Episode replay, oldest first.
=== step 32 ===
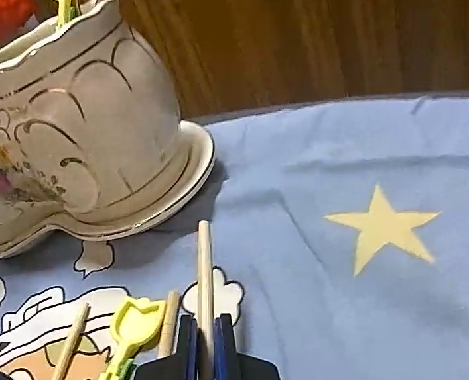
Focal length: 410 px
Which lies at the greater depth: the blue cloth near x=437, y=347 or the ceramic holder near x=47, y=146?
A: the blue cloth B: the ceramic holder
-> B
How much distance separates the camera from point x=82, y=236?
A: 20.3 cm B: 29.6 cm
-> A
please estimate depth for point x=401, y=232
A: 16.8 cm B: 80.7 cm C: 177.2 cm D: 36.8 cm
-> A
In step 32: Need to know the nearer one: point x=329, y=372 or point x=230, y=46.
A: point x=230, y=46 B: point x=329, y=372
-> B
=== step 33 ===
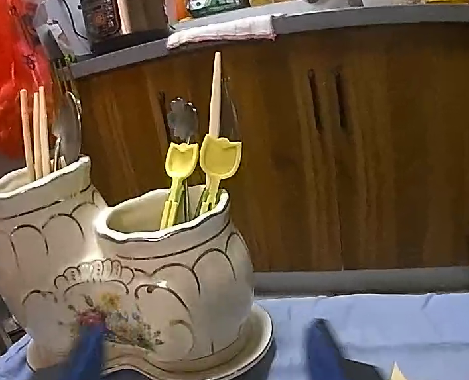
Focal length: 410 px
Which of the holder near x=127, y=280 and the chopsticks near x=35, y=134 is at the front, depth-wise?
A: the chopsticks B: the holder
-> B
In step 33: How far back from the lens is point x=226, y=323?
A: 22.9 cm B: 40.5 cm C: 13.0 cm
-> A
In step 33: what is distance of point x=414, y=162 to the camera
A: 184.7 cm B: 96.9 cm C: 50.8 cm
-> B
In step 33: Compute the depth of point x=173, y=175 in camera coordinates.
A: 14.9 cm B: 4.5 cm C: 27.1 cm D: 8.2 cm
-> C
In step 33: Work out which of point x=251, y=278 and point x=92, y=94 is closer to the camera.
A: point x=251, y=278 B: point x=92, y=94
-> A
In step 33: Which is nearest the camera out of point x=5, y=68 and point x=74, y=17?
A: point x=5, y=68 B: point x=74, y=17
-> A
